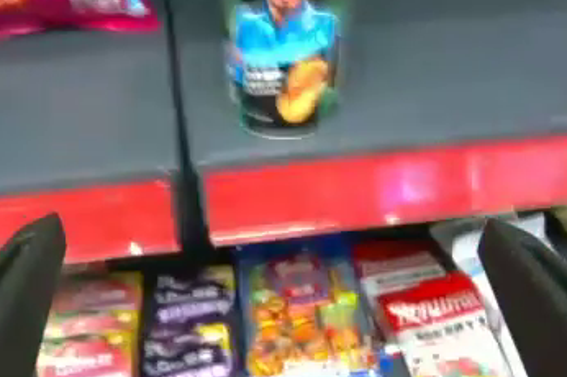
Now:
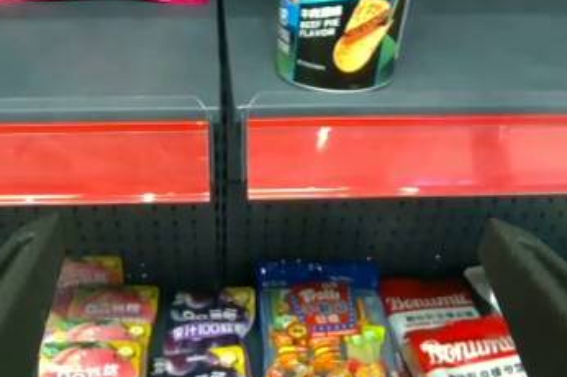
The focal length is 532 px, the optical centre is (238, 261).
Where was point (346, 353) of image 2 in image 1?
[322, 321]
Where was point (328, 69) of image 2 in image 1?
[276, 121]
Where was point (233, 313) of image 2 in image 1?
[214, 292]
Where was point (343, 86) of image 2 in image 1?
[291, 129]
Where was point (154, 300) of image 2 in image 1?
[139, 285]
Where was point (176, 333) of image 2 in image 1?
[162, 315]
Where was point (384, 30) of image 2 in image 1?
[323, 85]
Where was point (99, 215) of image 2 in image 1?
hidden
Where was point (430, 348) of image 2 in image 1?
[398, 310]
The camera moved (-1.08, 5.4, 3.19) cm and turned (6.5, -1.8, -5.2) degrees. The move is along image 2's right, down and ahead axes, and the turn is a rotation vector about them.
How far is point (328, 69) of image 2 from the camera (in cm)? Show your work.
In image 1: (276, 121)
Lens distortion: small
Corrected for the turn = (276, 121) rotated by (-6.5, 1.8, 5.2) degrees = (301, 188)
Disparity in y = 188 - 69 = 119 px
Pixels from centre = 188 - 261 = -73 px
Depth = (focal length · move down - pixels from centre · move ahead) / disparity = (532 · 5.4 - (-73) · 3.19) / 119 = (2872.8 - (-232.87)) / 119 = 3105.67 / 119 = 26.1 cm
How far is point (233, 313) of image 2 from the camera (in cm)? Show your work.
In image 1: (214, 292)
Lens distortion: small
Corrected for the turn = (214, 292) rotated by (-6.5, 1.8, 5.2) degrees = (225, 352)
Disparity in y = 352 - 313 = 39 px
Pixels from centre = 352 - 261 = 91 px
Depth = (focal length · move down - pixels from centre · move ahead) / disparity = (532 · 5.4 - 91 · 3.19) / 39 = (2872.8 - 290.29) / 39 = 2582.51 / 39 = 66.2 cm
